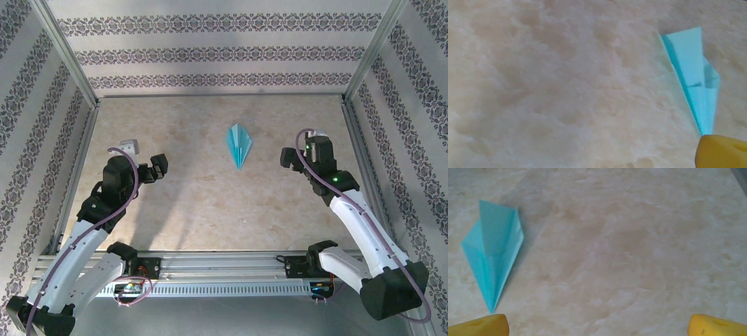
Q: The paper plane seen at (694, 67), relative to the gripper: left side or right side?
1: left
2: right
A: 2
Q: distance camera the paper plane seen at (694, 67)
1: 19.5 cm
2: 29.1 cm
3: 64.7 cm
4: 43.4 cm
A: 4
